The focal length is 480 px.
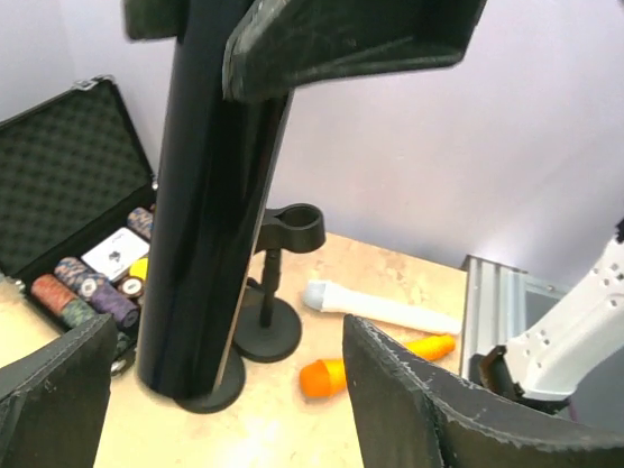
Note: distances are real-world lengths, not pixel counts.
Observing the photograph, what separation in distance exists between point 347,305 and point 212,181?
617mm

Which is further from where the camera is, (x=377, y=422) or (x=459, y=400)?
(x=377, y=422)

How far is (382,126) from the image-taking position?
0.74 m

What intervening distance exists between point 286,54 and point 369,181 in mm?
710

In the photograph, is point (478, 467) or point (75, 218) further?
point (75, 218)

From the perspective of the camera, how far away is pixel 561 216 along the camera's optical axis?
2.501ft

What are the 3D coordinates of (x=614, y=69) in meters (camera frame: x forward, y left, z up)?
(0.610, -0.351, 0.193)

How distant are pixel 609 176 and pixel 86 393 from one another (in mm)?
755

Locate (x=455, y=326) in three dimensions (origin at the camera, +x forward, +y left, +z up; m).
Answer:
(0.754, -0.213, -0.139)

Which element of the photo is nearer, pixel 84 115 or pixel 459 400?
pixel 459 400

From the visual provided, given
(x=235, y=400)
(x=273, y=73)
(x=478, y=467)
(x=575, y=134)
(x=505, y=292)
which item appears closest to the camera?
(x=478, y=467)

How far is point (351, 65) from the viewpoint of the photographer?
0.12m

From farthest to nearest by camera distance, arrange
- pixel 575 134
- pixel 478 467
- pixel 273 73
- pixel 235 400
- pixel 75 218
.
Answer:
pixel 75 218 > pixel 575 134 > pixel 235 400 > pixel 273 73 > pixel 478 467

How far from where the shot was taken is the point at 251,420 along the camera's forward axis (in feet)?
2.03

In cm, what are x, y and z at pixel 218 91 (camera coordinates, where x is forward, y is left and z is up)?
(12.1, 2.4, 3.6)

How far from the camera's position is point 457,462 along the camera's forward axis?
0.232ft

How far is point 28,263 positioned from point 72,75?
0.35m

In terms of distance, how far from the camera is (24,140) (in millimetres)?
643

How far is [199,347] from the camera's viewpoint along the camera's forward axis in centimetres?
15.6

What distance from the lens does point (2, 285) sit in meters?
0.70

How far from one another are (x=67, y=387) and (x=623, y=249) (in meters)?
0.47

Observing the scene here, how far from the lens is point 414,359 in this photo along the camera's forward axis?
0.11m

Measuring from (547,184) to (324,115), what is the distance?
1.099 feet
